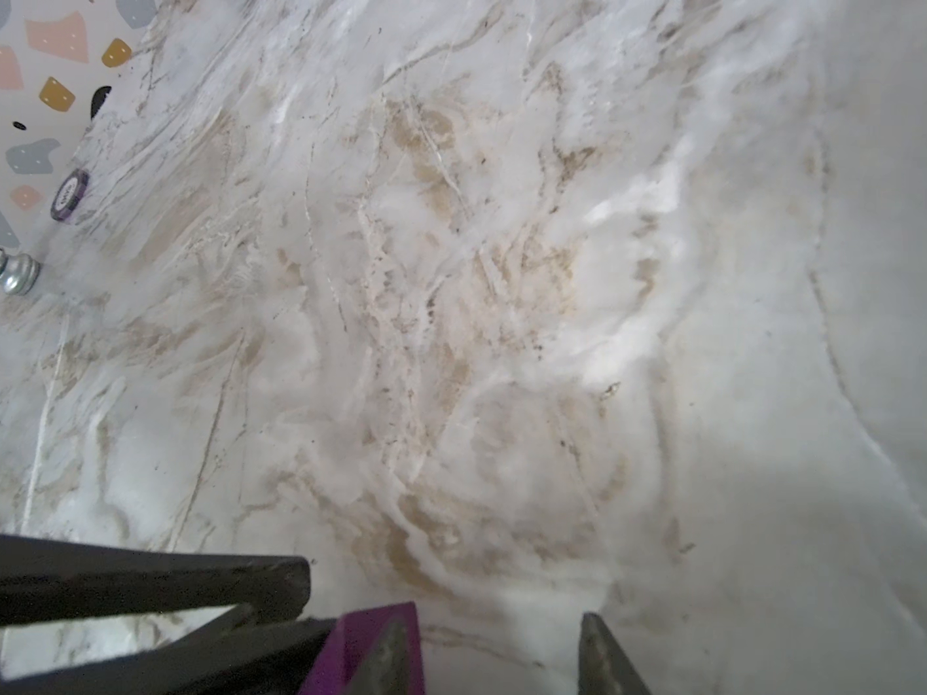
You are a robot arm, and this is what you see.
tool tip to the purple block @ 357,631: 31 millimeters
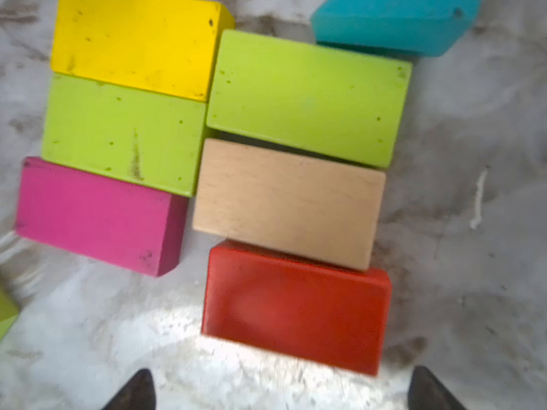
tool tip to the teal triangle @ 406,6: 99 millimeters
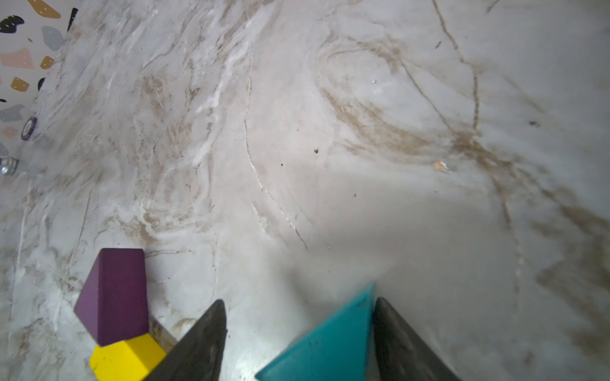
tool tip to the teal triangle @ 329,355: 19 millimeters
